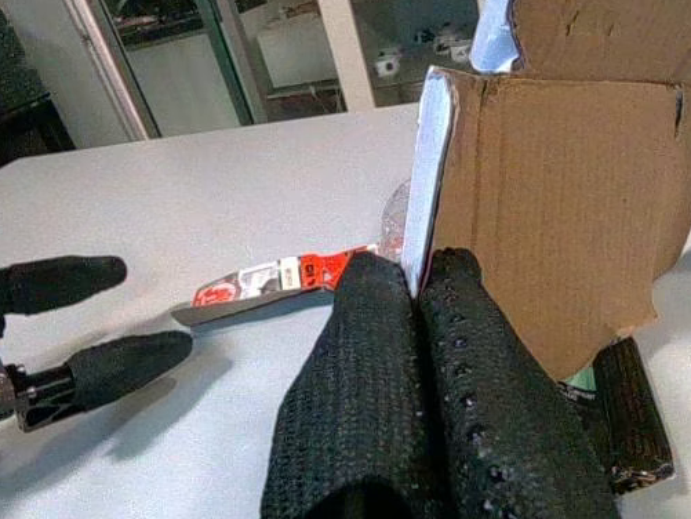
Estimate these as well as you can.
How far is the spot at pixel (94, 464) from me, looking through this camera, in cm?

26.0 cm

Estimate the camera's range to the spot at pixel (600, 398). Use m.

0.203 m

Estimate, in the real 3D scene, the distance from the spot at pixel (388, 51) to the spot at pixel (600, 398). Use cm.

92.1 cm

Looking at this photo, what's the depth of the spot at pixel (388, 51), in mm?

1014 mm

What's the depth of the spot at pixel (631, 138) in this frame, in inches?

7.1 in

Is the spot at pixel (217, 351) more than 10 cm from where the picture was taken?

yes

